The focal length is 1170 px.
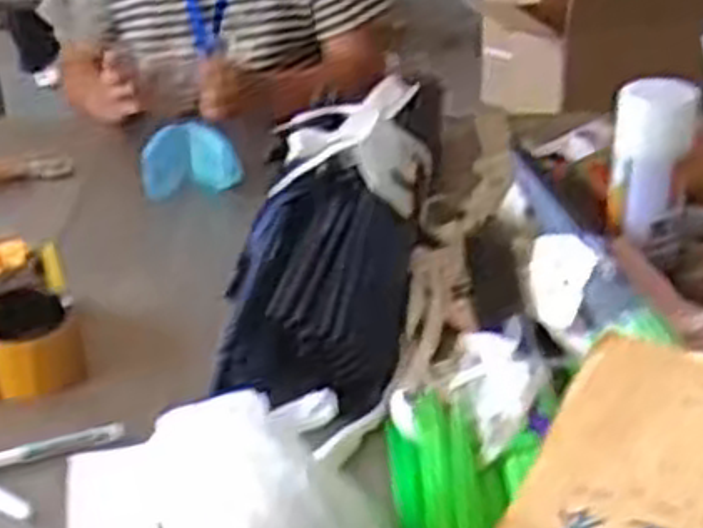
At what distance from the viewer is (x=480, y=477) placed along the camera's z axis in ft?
2.76

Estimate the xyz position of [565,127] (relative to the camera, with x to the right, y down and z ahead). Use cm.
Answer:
(25.7, -16.1, 142.4)

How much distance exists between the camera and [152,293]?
118.9 cm

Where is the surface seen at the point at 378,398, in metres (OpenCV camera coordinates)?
(0.022, 0.108, 0.935)

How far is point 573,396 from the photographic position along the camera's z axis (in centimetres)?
82.7

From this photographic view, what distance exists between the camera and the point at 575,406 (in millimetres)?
818

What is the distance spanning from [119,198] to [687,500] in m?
0.77

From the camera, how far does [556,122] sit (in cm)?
142.9

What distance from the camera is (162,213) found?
1.29 metres

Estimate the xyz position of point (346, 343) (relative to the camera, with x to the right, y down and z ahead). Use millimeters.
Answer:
(-4, 64, 943)

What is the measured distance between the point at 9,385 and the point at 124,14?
751 millimetres

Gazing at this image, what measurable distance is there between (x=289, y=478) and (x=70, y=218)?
64.5 cm

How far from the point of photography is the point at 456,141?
56.34 inches

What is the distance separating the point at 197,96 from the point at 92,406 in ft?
1.74

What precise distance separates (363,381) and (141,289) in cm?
34.1

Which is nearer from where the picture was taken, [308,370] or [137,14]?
[308,370]

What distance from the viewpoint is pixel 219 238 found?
127.6cm

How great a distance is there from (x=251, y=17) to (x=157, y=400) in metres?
0.67

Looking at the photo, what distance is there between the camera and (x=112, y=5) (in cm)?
158.3
